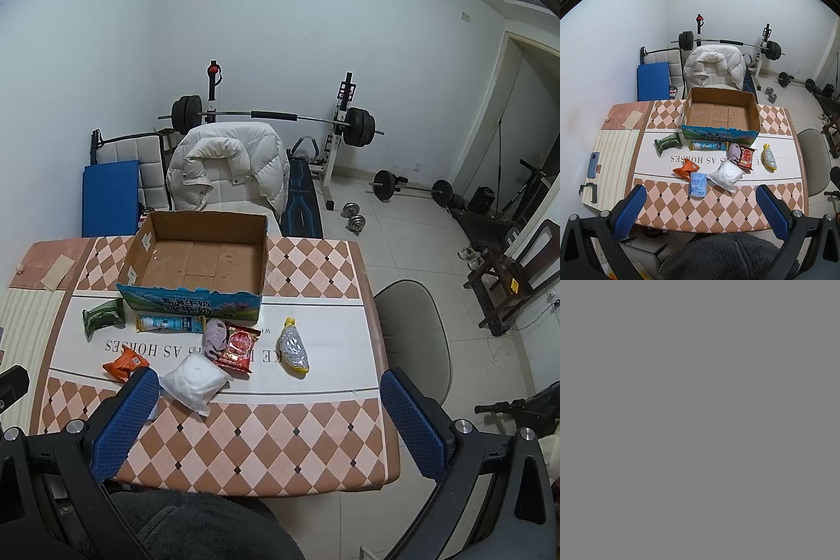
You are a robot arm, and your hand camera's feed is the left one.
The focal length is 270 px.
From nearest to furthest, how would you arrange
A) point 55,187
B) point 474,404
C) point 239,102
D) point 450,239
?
point 55,187, point 474,404, point 239,102, point 450,239

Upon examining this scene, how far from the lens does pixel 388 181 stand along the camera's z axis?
2.021 metres

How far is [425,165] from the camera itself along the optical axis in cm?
214.9

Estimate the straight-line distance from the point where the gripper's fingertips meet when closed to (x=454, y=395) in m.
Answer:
1.681

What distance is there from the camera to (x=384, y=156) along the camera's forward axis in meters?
2.102

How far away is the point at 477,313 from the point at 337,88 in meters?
2.001

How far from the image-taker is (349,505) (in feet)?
2.878

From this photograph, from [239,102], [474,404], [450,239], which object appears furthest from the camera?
[450,239]

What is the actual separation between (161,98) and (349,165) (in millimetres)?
1680

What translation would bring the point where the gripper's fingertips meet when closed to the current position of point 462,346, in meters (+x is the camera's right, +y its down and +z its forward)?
(1.254, 0.390, 1.320)

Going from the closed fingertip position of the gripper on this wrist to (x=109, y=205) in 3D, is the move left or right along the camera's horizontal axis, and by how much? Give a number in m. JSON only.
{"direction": "left", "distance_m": 0.778}

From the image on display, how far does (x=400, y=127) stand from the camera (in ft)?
6.018

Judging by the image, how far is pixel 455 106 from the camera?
1.573 meters

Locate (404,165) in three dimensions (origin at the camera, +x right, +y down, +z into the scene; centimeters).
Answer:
(119.4, -109.4, 217.1)

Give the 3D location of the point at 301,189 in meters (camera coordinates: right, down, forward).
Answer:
(0.165, -0.691, 1.942)

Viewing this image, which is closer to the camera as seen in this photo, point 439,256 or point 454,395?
point 454,395

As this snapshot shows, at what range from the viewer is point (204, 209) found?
1143 mm

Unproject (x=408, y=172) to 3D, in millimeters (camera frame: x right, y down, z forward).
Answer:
(1258, -1056, 2227)

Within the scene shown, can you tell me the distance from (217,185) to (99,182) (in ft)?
1.898

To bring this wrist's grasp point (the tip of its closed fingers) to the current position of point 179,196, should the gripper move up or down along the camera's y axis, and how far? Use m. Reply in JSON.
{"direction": "up", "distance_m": 0.413}

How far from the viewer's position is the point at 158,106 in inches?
60.87

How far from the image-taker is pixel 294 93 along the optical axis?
161.5 centimetres

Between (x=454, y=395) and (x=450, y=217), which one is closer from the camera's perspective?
(x=454, y=395)

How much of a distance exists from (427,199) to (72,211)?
302.9cm

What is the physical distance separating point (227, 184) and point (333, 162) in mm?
1130

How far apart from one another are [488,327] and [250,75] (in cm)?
256.0

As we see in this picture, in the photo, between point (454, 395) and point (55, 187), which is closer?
point (55, 187)
